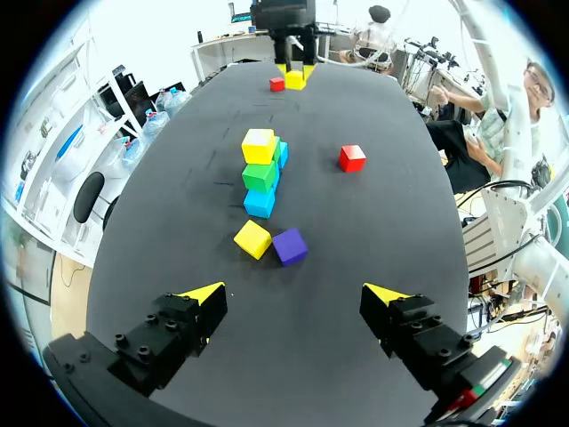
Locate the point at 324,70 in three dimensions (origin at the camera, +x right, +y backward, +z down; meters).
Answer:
(0.108, -0.497, -0.509)

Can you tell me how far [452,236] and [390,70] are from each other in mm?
2214

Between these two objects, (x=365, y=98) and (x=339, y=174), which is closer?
(x=339, y=174)

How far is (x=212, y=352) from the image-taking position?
0.547ft

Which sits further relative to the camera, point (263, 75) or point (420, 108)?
point (420, 108)

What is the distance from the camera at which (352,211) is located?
250mm

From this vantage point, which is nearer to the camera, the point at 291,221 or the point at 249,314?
the point at 249,314

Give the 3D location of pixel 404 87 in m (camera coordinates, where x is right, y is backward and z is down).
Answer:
(1.580, -1.808, -1.832)

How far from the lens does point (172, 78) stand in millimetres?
1497

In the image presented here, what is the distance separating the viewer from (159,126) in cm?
107.6

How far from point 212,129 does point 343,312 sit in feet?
1.329

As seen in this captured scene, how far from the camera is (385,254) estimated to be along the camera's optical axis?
0.725 feet

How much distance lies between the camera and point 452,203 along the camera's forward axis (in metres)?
0.256

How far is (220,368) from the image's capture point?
0.157m

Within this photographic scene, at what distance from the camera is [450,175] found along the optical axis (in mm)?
645

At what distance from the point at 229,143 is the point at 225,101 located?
19.1 centimetres

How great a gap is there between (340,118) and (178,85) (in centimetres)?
204.9

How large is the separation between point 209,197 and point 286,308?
0.192 meters

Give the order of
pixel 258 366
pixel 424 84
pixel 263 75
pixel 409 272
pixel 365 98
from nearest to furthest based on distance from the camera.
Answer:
1. pixel 258 366
2. pixel 409 272
3. pixel 365 98
4. pixel 263 75
5. pixel 424 84

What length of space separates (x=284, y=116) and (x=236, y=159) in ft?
0.490

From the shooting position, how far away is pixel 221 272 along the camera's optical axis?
0.701 ft

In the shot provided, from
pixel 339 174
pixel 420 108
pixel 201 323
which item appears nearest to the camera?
pixel 201 323

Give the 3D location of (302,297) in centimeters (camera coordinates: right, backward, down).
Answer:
(1.1, -20.1, 9.1)
